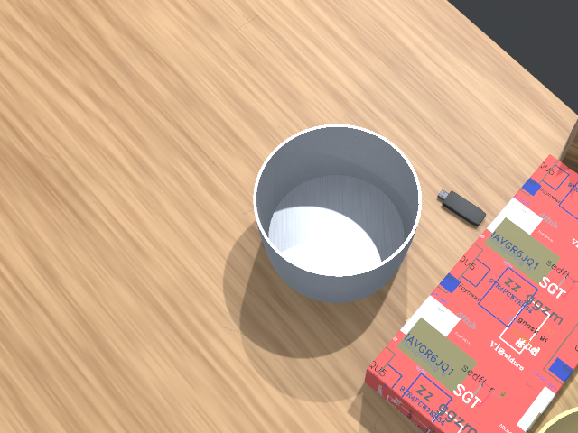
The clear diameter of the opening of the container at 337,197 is 12.2 centimetres.
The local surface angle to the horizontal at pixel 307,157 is 86 degrees.
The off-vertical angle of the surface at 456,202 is 90 degrees.
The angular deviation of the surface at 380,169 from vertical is 4 degrees.
